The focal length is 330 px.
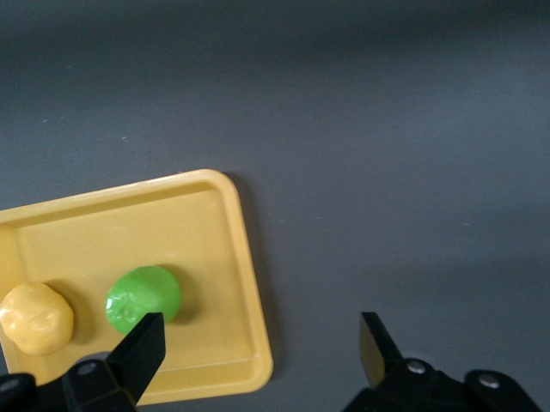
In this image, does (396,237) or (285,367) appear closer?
(396,237)

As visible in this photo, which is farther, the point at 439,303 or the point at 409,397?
the point at 439,303

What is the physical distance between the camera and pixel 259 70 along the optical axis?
0.376 m

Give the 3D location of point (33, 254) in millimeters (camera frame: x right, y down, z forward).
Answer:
(-313, 61, 422)

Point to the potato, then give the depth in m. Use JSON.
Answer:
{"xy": [36, 318], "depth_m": 0.372}

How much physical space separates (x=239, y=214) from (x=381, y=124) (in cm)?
18.7

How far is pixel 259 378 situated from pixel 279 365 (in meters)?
0.037

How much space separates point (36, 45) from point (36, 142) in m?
0.115

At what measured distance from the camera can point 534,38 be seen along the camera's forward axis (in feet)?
1.145

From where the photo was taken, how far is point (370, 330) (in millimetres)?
131

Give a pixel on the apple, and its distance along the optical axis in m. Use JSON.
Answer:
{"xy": [143, 298], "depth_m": 0.354}

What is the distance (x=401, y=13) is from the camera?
357 millimetres

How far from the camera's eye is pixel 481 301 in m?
0.381

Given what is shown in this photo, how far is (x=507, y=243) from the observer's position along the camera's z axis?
1.221ft

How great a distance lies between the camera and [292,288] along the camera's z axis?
0.399 metres

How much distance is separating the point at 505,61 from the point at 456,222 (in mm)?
181

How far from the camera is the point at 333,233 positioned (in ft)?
1.273

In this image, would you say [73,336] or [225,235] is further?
[73,336]

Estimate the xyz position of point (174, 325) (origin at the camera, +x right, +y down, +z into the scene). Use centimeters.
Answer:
(-12.9, 14.9, 41.5)
